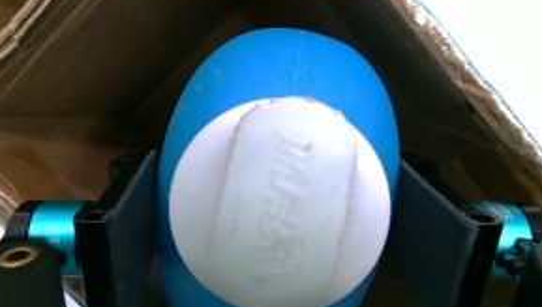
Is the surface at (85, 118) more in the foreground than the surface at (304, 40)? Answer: No
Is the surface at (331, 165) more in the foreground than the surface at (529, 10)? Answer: Yes
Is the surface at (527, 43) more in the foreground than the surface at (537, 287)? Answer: No
